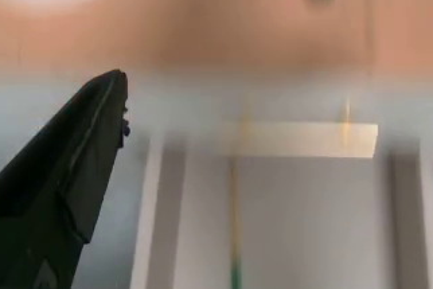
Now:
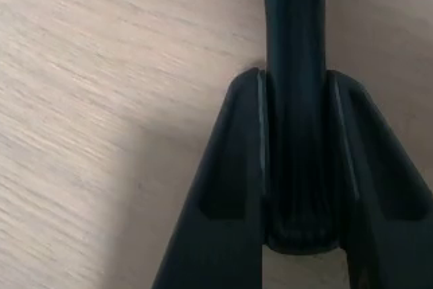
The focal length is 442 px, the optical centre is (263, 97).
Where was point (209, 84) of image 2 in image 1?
out of view
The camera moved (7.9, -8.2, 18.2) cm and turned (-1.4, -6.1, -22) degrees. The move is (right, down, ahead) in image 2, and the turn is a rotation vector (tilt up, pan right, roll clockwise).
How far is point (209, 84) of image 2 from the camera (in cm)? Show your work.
Match in image 1: out of view, so can't triangulate
Depth ≈ 14.0 cm
